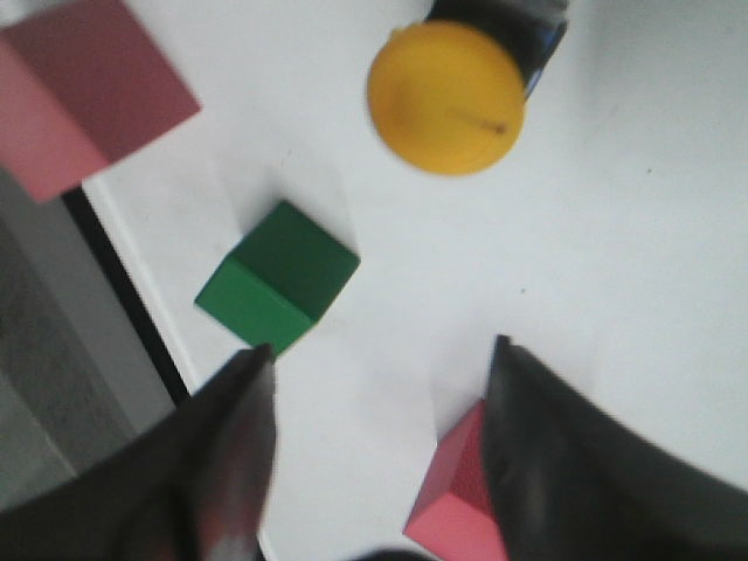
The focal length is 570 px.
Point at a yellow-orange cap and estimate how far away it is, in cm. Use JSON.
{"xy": [445, 88], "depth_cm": 12.6}
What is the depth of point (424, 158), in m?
0.140
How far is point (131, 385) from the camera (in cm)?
38.6
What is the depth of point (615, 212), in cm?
20.9
